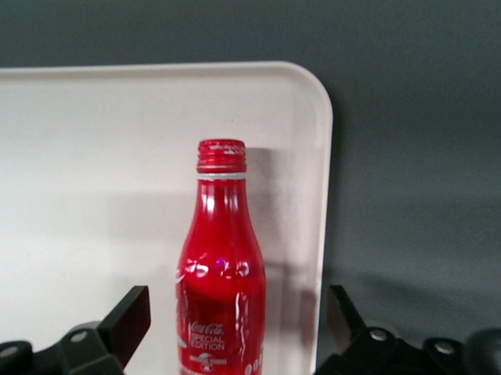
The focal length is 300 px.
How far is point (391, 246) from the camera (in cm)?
18.6
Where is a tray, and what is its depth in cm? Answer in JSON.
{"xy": [99, 141], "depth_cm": 22.0}
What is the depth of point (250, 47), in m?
0.200
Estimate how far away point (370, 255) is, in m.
0.189
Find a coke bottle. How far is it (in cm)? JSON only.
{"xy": [220, 277], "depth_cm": 15.4}
